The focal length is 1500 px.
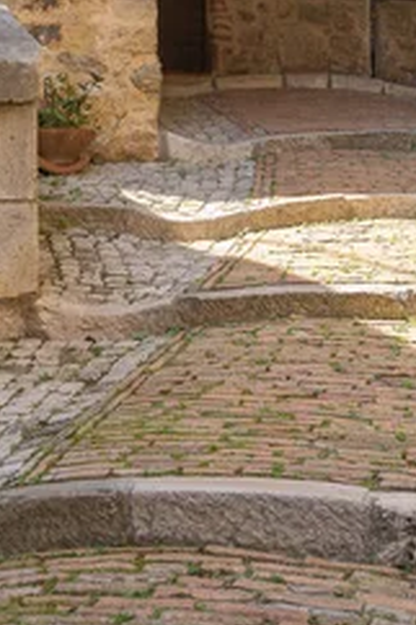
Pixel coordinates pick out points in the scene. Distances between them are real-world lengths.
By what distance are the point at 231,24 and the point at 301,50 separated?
2.11 ft

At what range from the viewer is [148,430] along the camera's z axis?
4149 mm

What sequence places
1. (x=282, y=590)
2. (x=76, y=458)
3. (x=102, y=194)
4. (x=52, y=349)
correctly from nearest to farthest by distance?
1. (x=282, y=590)
2. (x=76, y=458)
3. (x=52, y=349)
4. (x=102, y=194)

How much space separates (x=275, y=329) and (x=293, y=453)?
139cm

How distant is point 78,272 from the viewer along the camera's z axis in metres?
6.04

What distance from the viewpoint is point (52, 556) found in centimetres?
371

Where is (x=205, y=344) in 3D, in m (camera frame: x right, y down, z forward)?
(-0.01, 0.10, 5.05)

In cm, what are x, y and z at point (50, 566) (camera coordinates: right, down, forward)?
(-37, 60, 363)

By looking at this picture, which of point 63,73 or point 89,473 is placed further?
point 63,73

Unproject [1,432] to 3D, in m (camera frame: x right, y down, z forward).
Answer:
(-0.61, 0.35, 4.51)

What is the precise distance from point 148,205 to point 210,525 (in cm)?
358

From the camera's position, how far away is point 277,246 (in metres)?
6.18

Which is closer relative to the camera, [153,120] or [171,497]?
[171,497]

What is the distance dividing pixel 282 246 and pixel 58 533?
264cm

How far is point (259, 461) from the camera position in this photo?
148 inches

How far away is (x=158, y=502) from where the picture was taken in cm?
360

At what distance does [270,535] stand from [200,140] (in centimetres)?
539

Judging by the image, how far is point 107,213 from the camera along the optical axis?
6.75 m

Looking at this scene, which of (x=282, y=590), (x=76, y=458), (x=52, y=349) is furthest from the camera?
(x=52, y=349)

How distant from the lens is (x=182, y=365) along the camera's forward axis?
15.8ft

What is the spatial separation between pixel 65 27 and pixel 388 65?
17.5ft

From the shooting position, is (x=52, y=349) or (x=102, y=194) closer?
(x=52, y=349)

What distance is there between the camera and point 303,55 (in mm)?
12725
